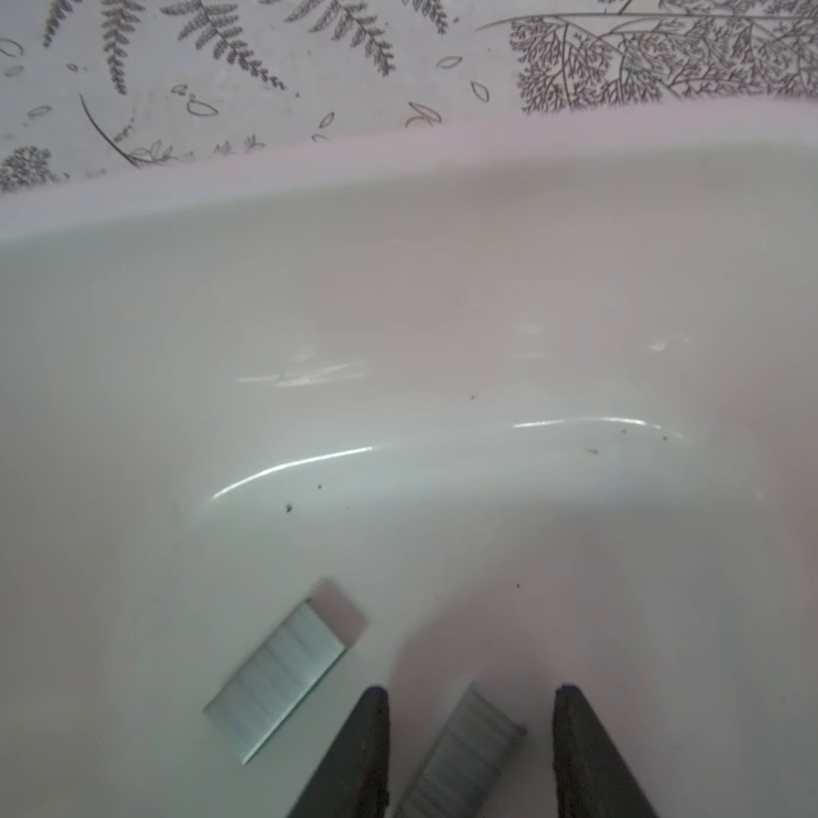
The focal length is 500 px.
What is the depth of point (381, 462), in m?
0.108
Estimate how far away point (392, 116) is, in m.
0.133
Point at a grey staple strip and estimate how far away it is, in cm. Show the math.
Pixel: (300, 651)
Edge pixels: (248, 658), (299, 703)
Apparent size = √((299 − 248)² + (703 − 658)²) = 68 px
Actual size ≈ 1.3 cm
Depth = focal length × actual size / apparent size = 500 × 1.3 / 68 = 9.6 cm
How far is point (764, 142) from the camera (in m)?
0.052
